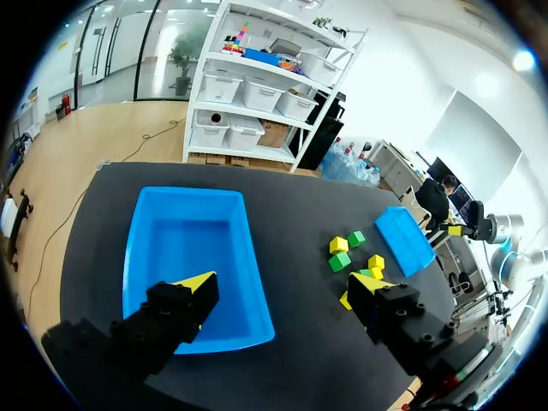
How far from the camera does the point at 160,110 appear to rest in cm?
181.7

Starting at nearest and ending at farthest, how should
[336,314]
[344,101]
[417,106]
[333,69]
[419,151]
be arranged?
1. [336,314]
2. [333,69]
3. [344,101]
4. [417,106]
5. [419,151]

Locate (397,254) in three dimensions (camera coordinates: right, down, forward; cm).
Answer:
(35.0, 13.7, 45.5)

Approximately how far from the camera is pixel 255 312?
0.656ft

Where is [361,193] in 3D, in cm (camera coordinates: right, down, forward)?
(30.9, -6.4, 65.4)

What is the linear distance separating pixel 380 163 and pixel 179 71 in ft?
12.282

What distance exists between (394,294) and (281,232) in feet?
1.004

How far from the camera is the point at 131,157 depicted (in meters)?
1.159

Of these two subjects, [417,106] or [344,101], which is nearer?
[344,101]

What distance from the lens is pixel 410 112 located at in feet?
7.101

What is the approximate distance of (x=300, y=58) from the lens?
1212 millimetres

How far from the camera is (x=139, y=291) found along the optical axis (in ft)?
0.543

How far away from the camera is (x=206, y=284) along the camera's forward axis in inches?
3.64

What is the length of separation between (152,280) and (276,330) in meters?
0.202

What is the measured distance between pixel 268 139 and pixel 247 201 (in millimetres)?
1482

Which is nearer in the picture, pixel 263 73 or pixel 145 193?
pixel 145 193

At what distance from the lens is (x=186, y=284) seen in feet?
0.271

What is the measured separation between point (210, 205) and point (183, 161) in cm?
141.3

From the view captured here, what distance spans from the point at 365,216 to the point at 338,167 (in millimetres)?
1467

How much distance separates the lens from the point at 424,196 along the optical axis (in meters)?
1.267

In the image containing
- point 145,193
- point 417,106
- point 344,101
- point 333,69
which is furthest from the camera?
point 417,106

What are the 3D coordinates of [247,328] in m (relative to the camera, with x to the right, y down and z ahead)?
(-0.050, 0.171, 0.216)

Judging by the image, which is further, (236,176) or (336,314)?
(236,176)
